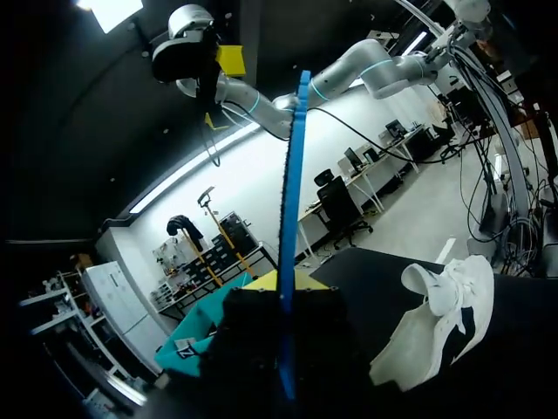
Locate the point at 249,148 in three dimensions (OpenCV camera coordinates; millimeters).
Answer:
(-621, -1063, 3298)

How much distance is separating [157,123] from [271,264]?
128.78 inches

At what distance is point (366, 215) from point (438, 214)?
66.27 inches

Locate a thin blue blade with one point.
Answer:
[292,175]

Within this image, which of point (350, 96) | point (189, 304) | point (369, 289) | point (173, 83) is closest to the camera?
point (369, 289)

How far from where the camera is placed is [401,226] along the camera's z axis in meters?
1.949

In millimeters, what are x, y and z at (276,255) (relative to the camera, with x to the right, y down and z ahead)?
(-110, 887, 3206)

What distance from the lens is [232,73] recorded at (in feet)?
0.452

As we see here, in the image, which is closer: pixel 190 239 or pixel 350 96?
pixel 190 239

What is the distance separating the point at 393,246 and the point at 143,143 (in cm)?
413.5

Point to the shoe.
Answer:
(440,324)

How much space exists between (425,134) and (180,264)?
580.6cm

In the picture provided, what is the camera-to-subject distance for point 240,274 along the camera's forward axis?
3.110 meters

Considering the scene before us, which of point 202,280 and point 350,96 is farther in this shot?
point 350,96

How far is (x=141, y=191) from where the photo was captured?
2793 mm

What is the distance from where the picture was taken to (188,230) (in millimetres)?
2438

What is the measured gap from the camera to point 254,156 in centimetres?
329.3

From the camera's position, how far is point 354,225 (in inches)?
109.92

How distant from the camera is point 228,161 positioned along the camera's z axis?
10.658 ft
